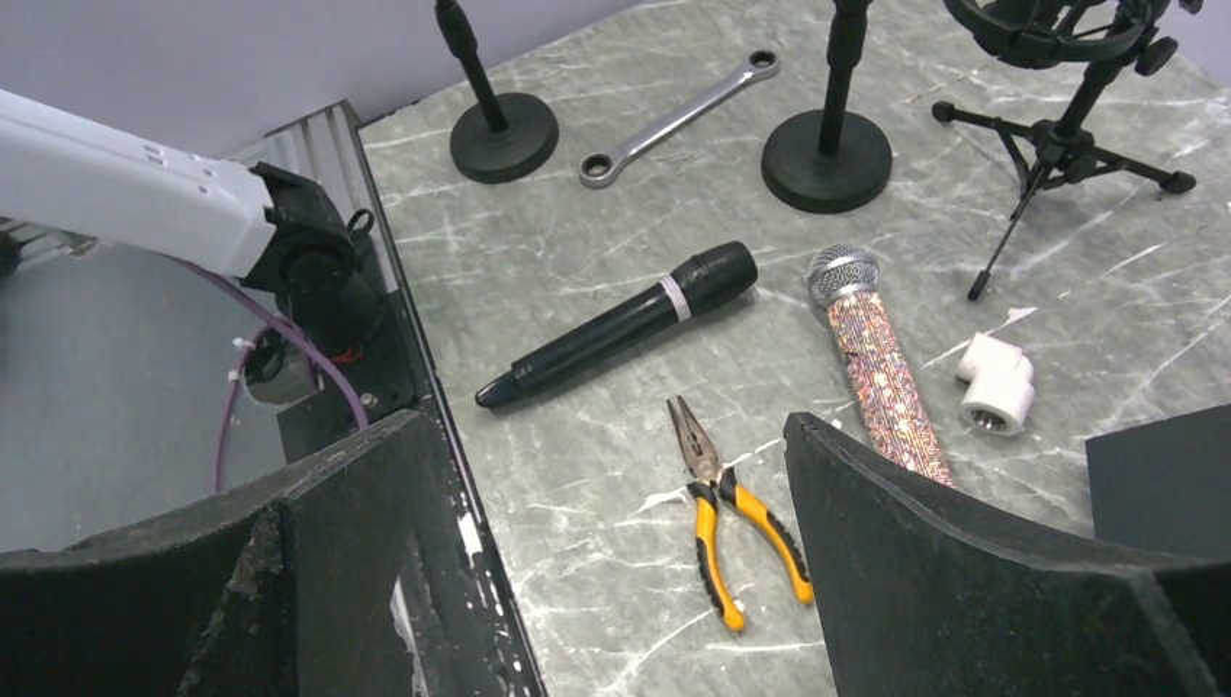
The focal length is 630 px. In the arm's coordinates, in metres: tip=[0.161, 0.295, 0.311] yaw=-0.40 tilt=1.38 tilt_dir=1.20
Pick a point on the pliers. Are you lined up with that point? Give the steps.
Pliers: at (716, 485)
Going straight down, the gripper lands at: (693, 597)
Gap right in the image ≈ 0.020 m
Gap up in the image ≈ 0.071 m
Image right, in the arm's axes = (cos(yaw), sin(yaw)) = (cos(-0.40), sin(-0.40)) = (0.921, -0.389)
Image up, in the arm's axes = (-sin(yaw), cos(yaw)) = (0.389, 0.921)
Move = gap right × image right + gap up × image up = 0.020 × (0.921, -0.389) + 0.071 × (0.389, 0.921) = (0.046, 0.058) m
New position = tip + move = (0.161, 0.295) + (0.046, 0.058) = (0.207, 0.353) m
Distance to move = √(0.046² + 0.058²) = 0.074 m
Lined up (within 0.02 m)? 0.074 ≥ 0.02, so no
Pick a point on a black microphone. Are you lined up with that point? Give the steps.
Black microphone: at (707, 282)
Going straight down, the gripper lands at: (693, 597)
Gap right in the image ≈ 0.024 m
Gap up in the image ≈ 0.218 m
Image right, in the arm's axes = (cos(yaw), sin(yaw)) = (cos(-0.40), sin(-0.40)) = (0.921, -0.389)
Image up, in the arm's axes = (-sin(yaw), cos(yaw)) = (0.389, 0.921)
Move = gap right × image right + gap up × image up = 0.024 × (0.921, -0.389) + 0.218 × (0.389, 0.921) = (0.107, 0.191) m
New position = tip + move = (0.161, 0.295) + (0.107, 0.191) = (0.268, 0.486) m
Distance to move = √(0.107² + 0.191²) = 0.219 m
Lined up (within 0.02 m)? 0.219 ≥ 0.02, so no
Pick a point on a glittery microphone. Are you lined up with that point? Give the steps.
Glittery microphone: at (844, 272)
Going straight down, the gripper lands at: (693, 597)
Gap right in the image ≈ 0.122 m
Gap up in the image ≈ 0.208 m
Image right, in the arm's axes = (cos(yaw), sin(yaw)) = (cos(-0.40), sin(-0.40)) = (0.921, -0.389)
Image up, in the arm's axes = (-sin(yaw), cos(yaw)) = (0.389, 0.921)
Move = gap right × image right + gap up × image up = 0.122 × (0.921, -0.389) + 0.208 × (0.389, 0.921) = (0.193, 0.144) m
New position = tip + move = (0.161, 0.295) + (0.193, 0.144) = (0.354, 0.439) m
Distance to move = √(0.193² + 0.144²) = 0.241 m
Lined up (within 0.02 m)? 0.241 ≥ 0.02, so no
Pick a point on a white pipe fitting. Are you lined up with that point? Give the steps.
White pipe fitting: at (998, 369)
Going straight down, the gripper lands at: (693, 597)
Gap right in the image ≈ 0.211 m
Gap up in the image ≈ 0.133 m
Image right, in the arm's axes = (cos(yaw), sin(yaw)) = (cos(-0.40), sin(-0.40)) = (0.921, -0.389)
Image up, in the arm's axes = (-sin(yaw), cos(yaw)) = (0.389, 0.921)
Move = gap right × image right + gap up × image up = 0.211 × (0.921, -0.389) + 0.133 × (0.389, 0.921) = (0.246, 0.040) m
New position = tip + move = (0.161, 0.295) + (0.246, 0.040) = (0.407, 0.335) m
Distance to move = √(0.246² + 0.040²) = 0.249 m
Lined up (within 0.02 m)? 0.249 ≥ 0.02, so no
